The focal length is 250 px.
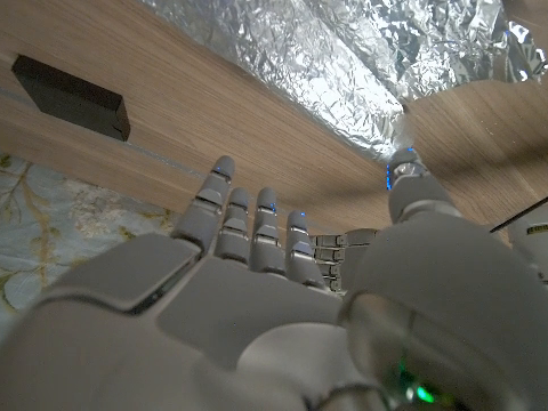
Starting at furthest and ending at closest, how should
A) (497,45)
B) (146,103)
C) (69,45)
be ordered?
1. (146,103)
2. (69,45)
3. (497,45)

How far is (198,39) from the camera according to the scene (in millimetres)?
157

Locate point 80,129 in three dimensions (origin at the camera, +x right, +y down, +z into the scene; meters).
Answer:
(-0.280, -0.102, 0.402)

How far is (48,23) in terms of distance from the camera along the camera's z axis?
24.7 centimetres

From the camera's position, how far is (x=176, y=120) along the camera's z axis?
0.331m

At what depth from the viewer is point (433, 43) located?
168 mm

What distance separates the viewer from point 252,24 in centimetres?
14.7

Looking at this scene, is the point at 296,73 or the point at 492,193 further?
the point at 492,193

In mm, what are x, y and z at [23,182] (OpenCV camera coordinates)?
(-494, -42, 553)

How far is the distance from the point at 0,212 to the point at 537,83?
801 millimetres

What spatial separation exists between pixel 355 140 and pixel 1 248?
2.121 feet

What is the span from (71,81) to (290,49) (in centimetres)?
26.8

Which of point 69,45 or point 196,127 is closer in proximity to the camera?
point 69,45

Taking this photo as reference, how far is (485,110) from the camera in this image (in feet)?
0.719

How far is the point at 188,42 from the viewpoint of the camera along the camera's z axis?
0.755 feet

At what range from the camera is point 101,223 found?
583 mm

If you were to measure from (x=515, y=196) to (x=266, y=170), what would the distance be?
1.165 ft

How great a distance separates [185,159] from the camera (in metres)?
0.414

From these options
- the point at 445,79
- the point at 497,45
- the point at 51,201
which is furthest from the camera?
the point at 51,201

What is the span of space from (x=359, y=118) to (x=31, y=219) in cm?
64.1

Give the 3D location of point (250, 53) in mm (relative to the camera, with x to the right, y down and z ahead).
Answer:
(-13, -84, 157)

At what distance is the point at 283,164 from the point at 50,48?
0.266 metres

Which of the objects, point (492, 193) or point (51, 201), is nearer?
point (492, 193)
